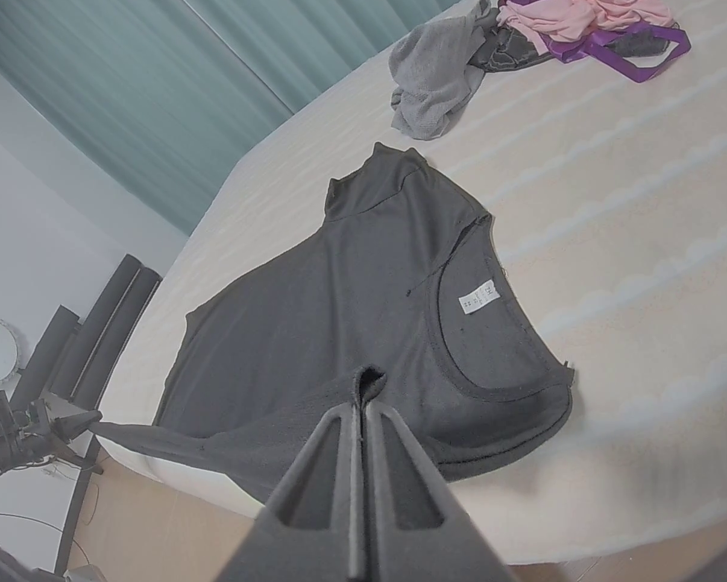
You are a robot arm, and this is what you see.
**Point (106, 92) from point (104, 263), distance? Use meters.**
Just about 1.276 m.

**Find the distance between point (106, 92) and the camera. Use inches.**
Roughly 59.6 in from the viewpoint.

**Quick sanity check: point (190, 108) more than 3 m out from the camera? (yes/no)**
No

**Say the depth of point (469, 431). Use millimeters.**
196 mm, roughly.

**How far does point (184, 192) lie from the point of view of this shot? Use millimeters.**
Approximately 2285 mm.

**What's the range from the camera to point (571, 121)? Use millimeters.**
Depth: 273 mm.

